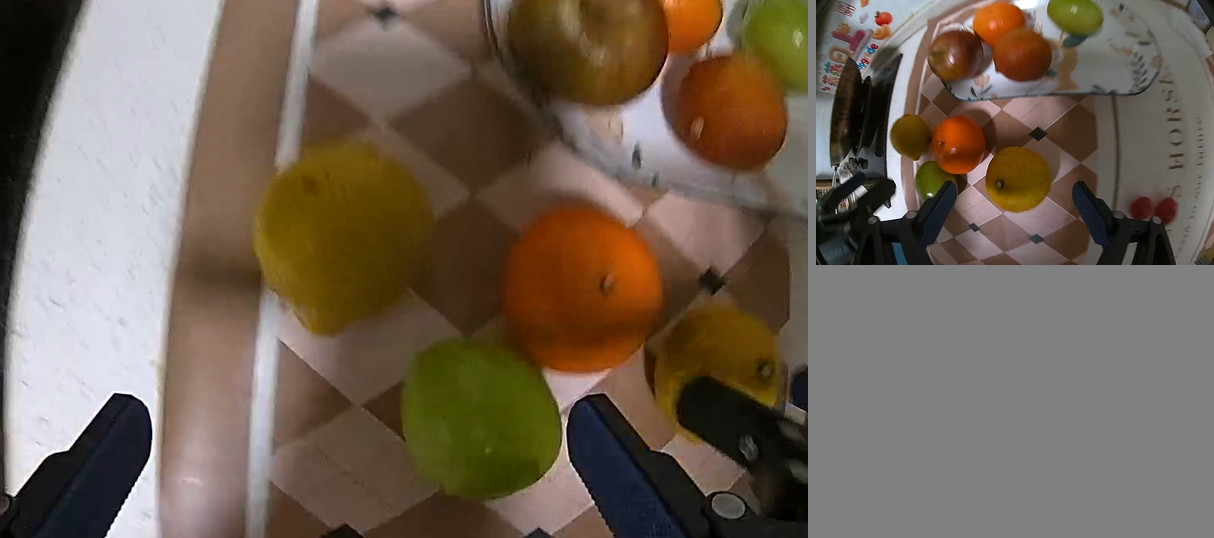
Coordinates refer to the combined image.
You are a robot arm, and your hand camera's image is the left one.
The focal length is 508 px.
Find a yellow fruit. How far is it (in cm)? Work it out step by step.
Location: (342, 235)
Edge pixels: (274, 294), (410, 170)
Size in the image = √((410 − 274)² + (294 − 170)²) = 184 px
Actual size ≈ 6.0 cm
Distance = focal length × actual size / size in the image = 508 × 6.0 / 184 = 16.6 cm
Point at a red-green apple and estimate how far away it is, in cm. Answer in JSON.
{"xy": [588, 29], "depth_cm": 15.3}
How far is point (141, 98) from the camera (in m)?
0.22
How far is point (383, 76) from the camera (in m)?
0.22
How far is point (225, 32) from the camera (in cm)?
22.8
